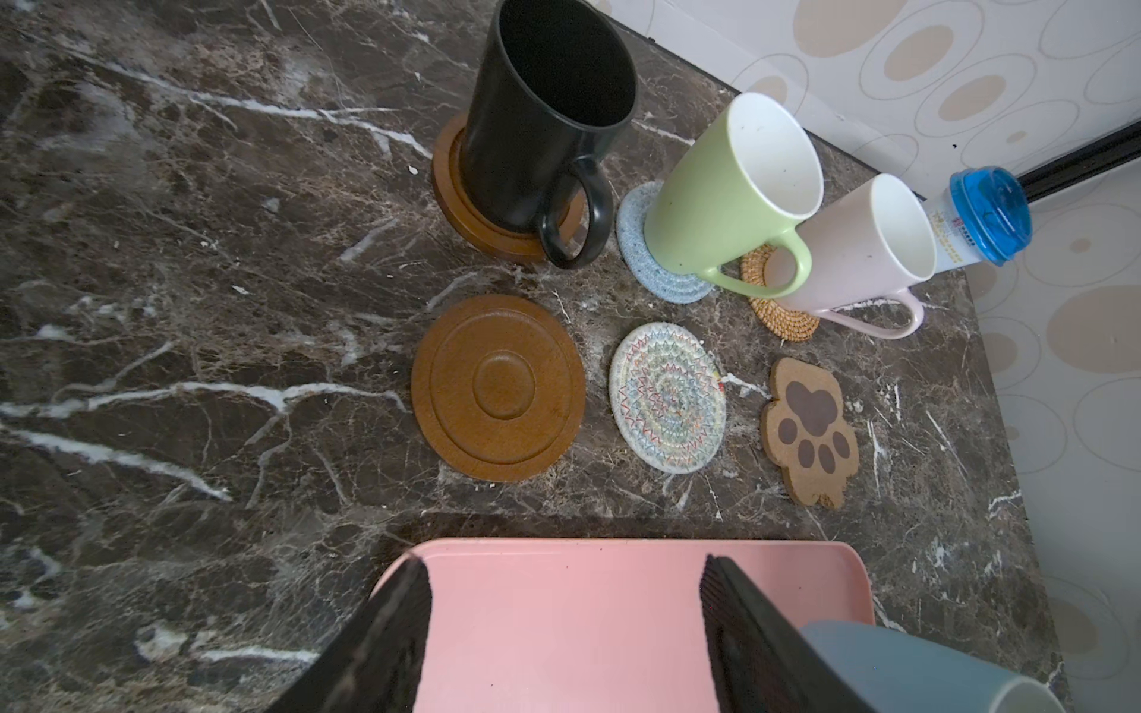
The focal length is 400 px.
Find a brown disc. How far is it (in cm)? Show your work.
Location: (497, 367)
Opposite edges: (498, 295), (498, 481)
Size in pixels = 481 - 295 = 186 px
Physical size ≈ 10.7 cm
Depth = focal length · physical size / size in pixels = 400 · 10.7 / 186 = 23.0 cm
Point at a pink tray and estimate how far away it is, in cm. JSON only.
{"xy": [568, 625], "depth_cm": 23.5}
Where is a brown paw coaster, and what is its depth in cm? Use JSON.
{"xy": [806, 432], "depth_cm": 35.2}
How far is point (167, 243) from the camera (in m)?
0.200
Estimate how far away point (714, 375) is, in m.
0.322
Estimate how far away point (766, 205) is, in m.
0.232
